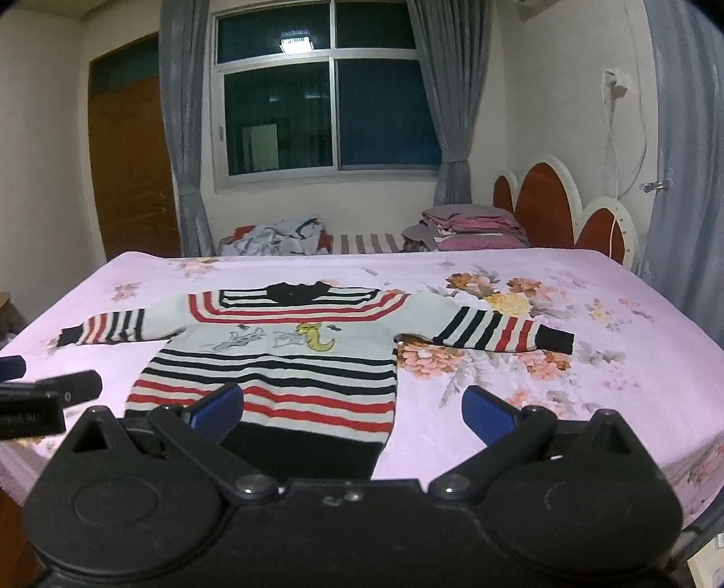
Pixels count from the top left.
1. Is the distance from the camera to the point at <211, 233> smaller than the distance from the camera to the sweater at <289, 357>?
no
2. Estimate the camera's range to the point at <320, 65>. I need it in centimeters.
It's roughly 193.1 cm from the lens.
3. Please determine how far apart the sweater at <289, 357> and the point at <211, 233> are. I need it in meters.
It's about 2.141 m.
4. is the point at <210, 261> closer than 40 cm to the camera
no
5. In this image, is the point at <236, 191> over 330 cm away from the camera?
no
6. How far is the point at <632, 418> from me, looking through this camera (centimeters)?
Estimated at 36.8 cm.
